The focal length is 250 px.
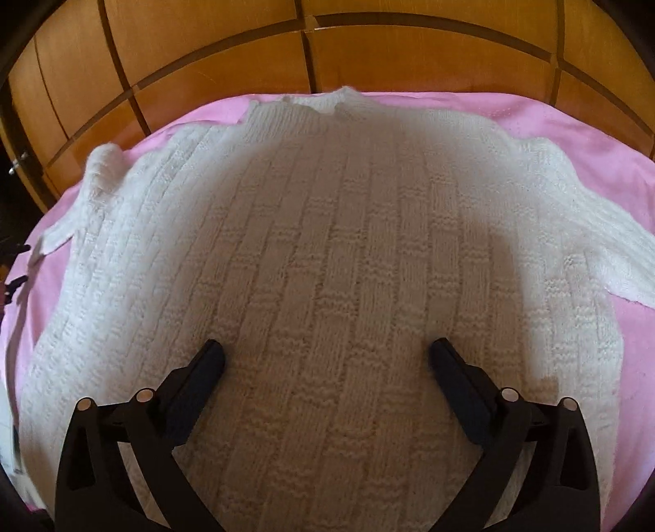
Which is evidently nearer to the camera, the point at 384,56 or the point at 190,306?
the point at 190,306

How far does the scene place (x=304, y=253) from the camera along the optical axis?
0.405 ft

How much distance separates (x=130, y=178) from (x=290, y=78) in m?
0.24

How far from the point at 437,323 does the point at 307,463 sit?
0.08m

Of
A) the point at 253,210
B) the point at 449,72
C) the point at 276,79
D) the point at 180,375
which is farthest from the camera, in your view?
the point at 276,79

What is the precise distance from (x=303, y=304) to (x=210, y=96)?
0.39 meters

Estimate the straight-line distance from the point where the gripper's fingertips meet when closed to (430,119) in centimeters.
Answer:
18.5

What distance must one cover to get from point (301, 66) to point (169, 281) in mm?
315

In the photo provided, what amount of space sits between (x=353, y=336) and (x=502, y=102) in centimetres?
34.9

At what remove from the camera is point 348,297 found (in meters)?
0.11

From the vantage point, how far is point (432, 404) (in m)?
0.08

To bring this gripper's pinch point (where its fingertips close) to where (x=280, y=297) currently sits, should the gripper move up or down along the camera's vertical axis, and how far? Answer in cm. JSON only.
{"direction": "up", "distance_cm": 2.4}

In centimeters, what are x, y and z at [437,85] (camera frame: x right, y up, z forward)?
(14.5, 24.4, 24.9)

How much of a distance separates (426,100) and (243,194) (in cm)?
26.0

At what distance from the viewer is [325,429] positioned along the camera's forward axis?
0.08m

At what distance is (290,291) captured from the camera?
0.11 metres

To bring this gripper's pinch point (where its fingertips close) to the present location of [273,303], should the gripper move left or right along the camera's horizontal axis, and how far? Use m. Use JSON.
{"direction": "left", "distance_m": 0.025}

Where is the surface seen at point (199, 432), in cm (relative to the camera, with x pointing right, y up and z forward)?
(-5.6, -7.1, 8.3)

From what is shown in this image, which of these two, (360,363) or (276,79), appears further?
(276,79)

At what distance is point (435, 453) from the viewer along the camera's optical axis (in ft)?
0.23

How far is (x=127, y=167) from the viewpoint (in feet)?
0.91

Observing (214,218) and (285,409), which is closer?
(285,409)

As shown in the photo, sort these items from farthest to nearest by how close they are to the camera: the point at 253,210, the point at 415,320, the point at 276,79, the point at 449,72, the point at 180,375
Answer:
the point at 276,79
the point at 449,72
the point at 253,210
the point at 415,320
the point at 180,375

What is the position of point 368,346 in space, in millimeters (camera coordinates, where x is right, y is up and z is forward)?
(16, -31, 98)

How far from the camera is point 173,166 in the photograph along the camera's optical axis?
19.4 centimetres

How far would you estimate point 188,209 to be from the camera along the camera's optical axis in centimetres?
15.5

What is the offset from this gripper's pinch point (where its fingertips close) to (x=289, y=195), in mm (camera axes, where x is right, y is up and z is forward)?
(-24, 80, 16)
